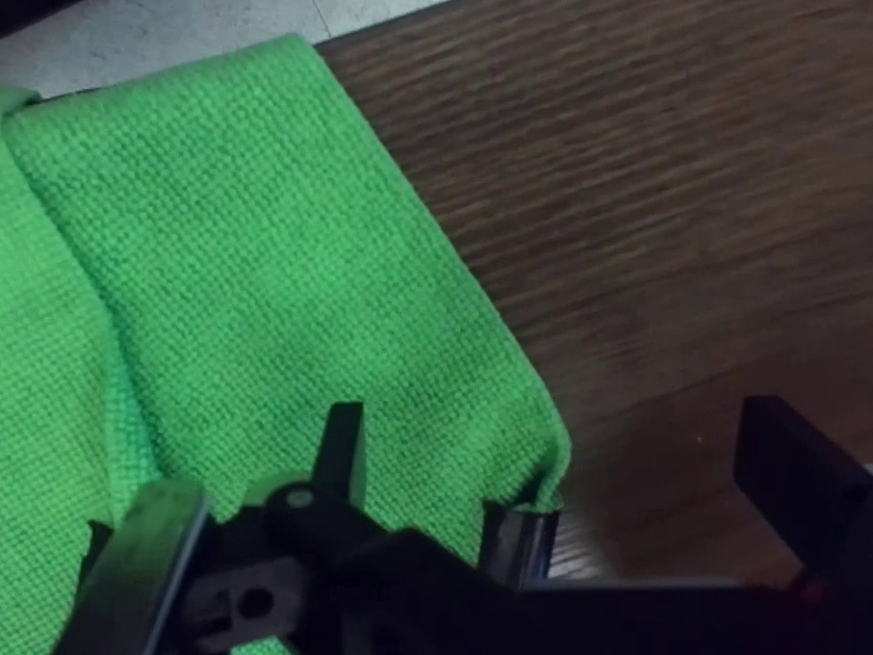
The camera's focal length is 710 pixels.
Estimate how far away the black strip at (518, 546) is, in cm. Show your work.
Real size ≈ 1.9 cm
Edges: (481, 542), (552, 550)
Size in pixels = √((552 - 481)² + (550 - 542)²) = 71 px
Depth = focal length × real size / size in pixels = 710 × 1.9 / 71 = 19.0 cm
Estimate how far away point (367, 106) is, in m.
0.160
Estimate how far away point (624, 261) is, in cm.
17.8
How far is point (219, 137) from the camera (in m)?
0.158
